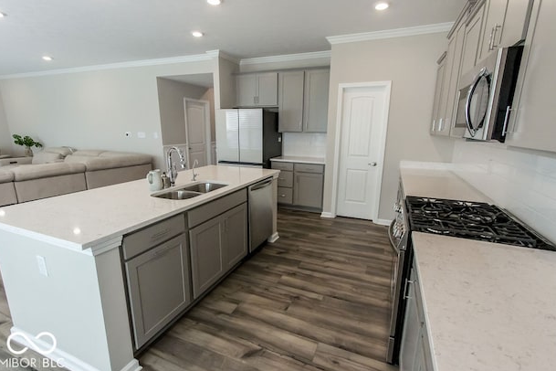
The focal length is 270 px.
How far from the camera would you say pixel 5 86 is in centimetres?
708

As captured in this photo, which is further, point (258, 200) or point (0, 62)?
point (0, 62)

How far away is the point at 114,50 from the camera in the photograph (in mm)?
4522

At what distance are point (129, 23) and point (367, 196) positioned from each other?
4.00 metres

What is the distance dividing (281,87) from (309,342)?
3965 mm

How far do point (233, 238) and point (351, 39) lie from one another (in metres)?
3.15

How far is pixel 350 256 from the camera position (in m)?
3.11

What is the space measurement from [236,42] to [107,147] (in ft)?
14.0

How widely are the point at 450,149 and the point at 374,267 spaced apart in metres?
1.94

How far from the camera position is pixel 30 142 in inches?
274

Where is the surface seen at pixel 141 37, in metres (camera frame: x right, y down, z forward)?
(-1.96, -2.12, 3.78)

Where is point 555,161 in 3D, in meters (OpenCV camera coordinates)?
(1.33, -0.12, 1.31)

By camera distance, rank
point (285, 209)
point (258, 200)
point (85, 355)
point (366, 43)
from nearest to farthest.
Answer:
point (85, 355) → point (258, 200) → point (366, 43) → point (285, 209)

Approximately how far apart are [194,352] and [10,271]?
130 cm

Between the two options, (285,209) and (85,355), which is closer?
(85,355)

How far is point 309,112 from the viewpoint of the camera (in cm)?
458

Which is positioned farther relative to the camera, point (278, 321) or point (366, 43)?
point (366, 43)

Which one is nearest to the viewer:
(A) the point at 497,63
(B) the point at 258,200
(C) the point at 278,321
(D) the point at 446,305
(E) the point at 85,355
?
(D) the point at 446,305

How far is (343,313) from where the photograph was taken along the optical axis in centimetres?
216

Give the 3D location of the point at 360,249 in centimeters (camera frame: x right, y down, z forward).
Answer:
(100, 79, 327)

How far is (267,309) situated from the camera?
2193 millimetres

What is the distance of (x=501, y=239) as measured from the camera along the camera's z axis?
4.22ft

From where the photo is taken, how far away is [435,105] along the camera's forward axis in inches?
126
